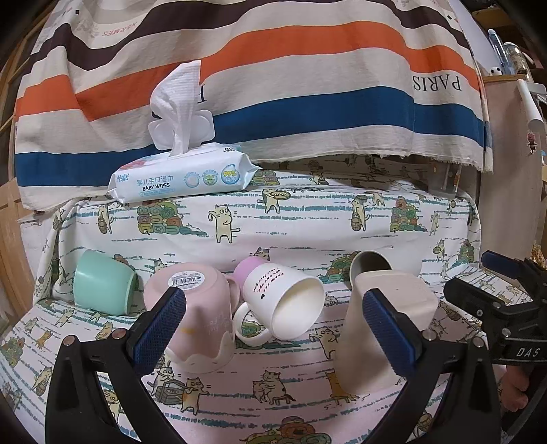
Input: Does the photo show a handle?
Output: yes
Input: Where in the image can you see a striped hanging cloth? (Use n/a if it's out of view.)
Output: [273, 85]
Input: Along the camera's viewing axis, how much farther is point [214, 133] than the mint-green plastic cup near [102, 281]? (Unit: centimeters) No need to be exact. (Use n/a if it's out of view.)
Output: 9
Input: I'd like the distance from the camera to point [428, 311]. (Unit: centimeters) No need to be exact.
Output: 11
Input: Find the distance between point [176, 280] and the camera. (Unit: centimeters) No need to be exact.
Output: 17
